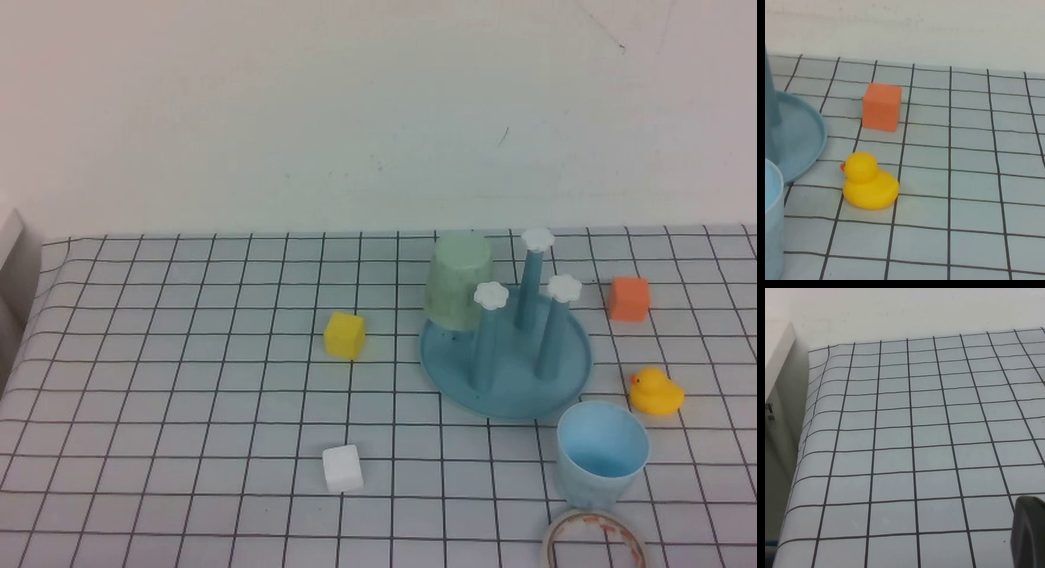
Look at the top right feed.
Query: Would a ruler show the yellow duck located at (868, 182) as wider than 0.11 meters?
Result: No
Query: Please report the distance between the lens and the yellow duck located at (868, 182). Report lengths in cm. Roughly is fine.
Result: 38 centimeters
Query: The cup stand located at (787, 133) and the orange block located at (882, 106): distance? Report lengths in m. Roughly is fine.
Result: 0.09 meters
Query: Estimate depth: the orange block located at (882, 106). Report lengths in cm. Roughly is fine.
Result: 45 centimeters
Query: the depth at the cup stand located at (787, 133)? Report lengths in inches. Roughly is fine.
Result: 18 inches
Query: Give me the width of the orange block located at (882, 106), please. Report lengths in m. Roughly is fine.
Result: 0.04 meters
